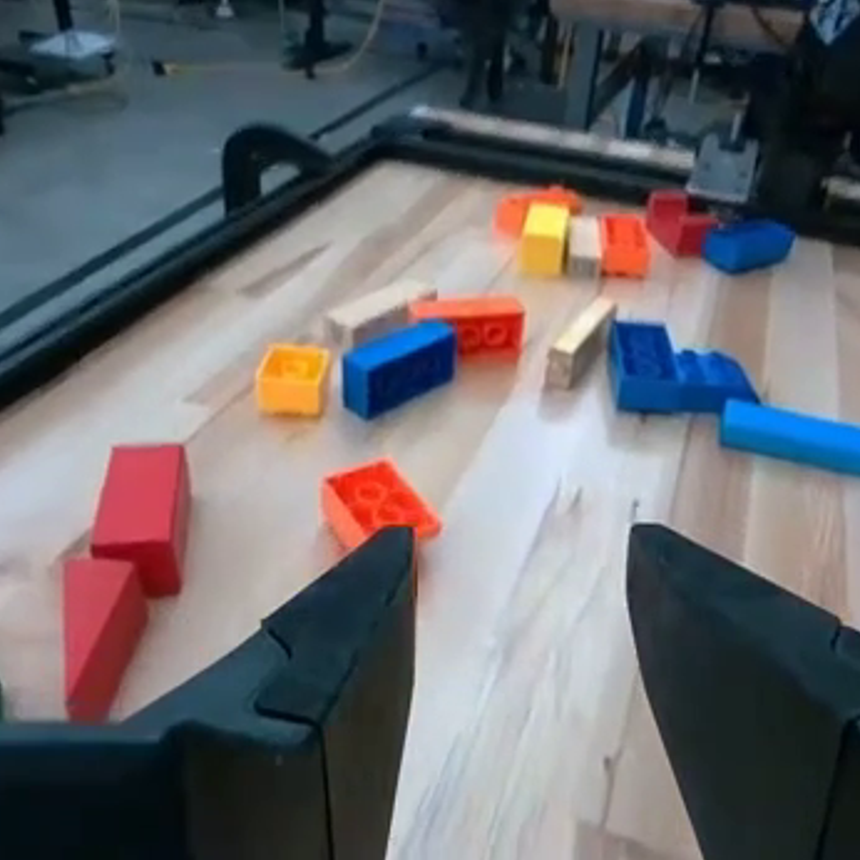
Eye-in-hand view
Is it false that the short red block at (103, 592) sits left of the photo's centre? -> No
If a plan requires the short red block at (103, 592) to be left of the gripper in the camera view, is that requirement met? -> Yes
